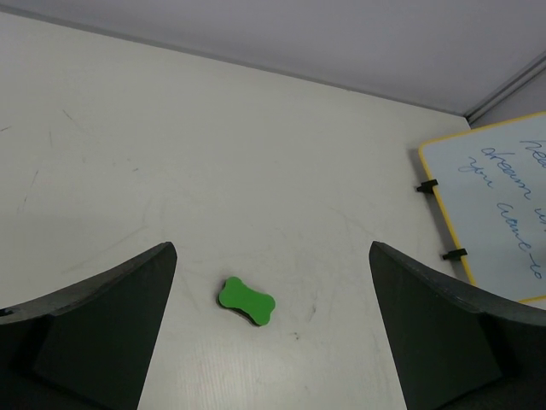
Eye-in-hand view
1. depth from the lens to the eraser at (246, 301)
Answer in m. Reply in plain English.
The depth at the eraser at (246, 301) is 0.423 m.
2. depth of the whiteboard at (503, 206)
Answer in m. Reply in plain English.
The depth at the whiteboard at (503, 206) is 0.622 m.
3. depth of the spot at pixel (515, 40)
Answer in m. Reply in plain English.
The depth at the spot at pixel (515, 40) is 0.730 m.
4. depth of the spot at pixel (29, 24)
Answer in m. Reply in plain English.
The depth at the spot at pixel (29, 24) is 0.494 m.
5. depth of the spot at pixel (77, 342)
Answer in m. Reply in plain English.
The depth at the spot at pixel (77, 342) is 0.077 m.
